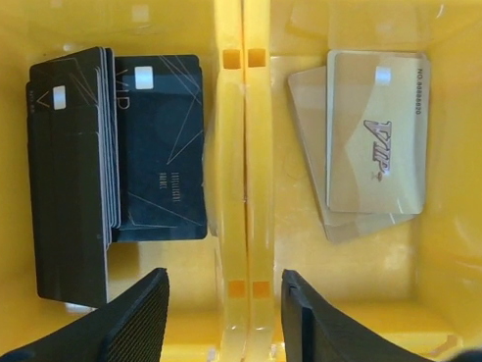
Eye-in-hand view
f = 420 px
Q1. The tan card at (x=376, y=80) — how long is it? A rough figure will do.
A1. approx. 88 millimeters

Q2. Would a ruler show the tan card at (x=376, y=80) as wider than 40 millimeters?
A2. yes

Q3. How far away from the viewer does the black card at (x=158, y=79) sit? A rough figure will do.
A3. approx. 209 millimeters

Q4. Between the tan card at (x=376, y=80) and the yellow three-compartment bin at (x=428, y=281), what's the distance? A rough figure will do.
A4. approx. 117 millimeters

